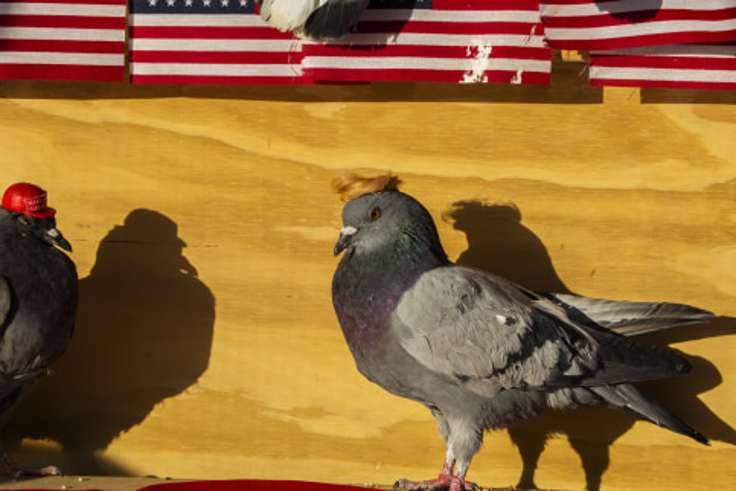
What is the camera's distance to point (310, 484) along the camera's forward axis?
9.83 feet

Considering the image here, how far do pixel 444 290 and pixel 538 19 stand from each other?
2.88 ft

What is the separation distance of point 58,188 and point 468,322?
1.40 m

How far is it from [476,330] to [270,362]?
2.77 ft

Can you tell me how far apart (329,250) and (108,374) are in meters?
0.79

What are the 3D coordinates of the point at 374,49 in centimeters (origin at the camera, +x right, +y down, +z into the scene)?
(2, -57, 312)

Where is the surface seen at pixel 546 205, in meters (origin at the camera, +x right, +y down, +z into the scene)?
(0.54, -0.12, 3.22)

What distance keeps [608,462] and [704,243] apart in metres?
0.73

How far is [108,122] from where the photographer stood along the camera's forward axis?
3.32 metres

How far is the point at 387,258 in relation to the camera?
2847 millimetres

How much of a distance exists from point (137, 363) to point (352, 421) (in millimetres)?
692

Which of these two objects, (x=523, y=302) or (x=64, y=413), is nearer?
(x=523, y=302)

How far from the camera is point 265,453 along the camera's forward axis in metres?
3.35

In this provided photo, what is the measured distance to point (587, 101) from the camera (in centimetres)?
320

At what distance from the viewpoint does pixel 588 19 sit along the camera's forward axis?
3009 mm

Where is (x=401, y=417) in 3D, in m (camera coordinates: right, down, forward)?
(0.10, 0.53, 3.30)

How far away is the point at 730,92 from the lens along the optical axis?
315 cm

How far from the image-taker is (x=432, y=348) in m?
2.75

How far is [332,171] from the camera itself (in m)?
3.27
